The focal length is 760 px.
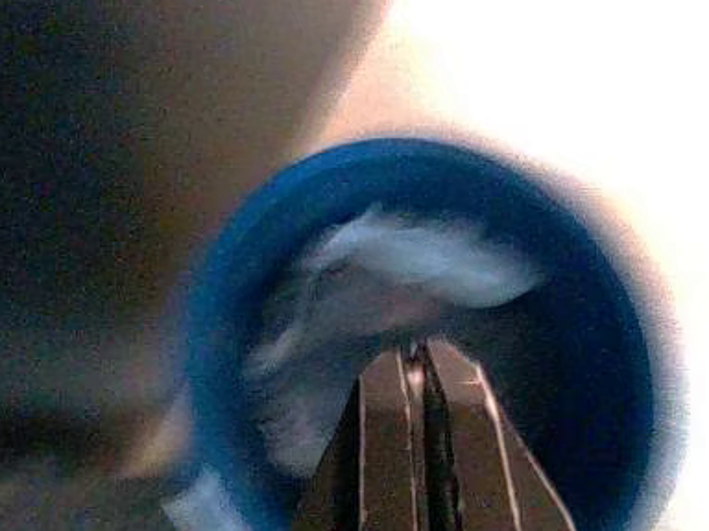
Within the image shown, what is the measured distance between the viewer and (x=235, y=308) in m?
0.514

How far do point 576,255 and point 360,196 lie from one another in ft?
0.520

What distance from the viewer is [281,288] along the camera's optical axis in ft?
1.837

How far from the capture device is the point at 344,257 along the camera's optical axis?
56.7 centimetres

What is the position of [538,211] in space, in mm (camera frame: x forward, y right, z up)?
(536, 131, 40)

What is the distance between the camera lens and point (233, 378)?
0.521 metres

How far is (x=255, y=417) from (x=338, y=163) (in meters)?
0.192

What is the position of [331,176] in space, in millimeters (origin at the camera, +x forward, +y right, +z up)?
(504, -16, 61)

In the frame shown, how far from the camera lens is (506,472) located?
0.258 ft

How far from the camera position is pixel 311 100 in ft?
2.374

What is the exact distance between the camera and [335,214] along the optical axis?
545mm

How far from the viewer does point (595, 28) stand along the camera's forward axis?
865mm

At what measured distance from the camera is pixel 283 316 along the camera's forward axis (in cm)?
56.1

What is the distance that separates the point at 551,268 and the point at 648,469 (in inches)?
6.48

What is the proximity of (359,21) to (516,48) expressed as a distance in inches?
7.37

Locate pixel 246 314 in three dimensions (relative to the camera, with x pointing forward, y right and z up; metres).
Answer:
(0.535, -0.077, -0.034)
